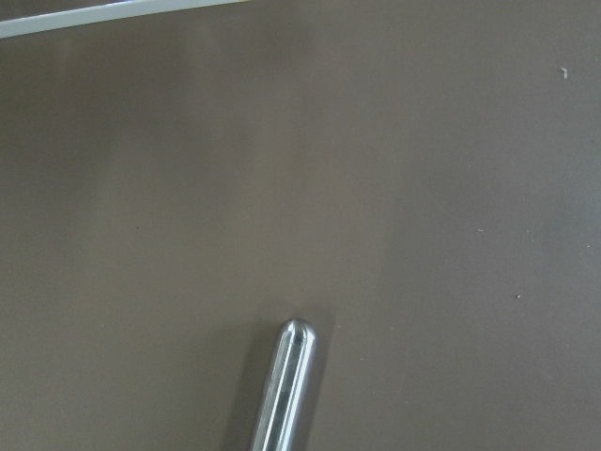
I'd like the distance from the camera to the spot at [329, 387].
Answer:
Roughly 26.6 cm.
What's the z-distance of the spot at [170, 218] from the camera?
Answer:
It's 26.5 cm away.
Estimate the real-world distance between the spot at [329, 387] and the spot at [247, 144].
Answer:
Roughly 15.8 cm.
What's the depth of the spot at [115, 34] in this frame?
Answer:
Depth: 27.0 cm.
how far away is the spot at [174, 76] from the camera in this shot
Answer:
About 27.1 cm from the camera.
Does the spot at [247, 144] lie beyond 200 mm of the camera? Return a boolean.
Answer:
True
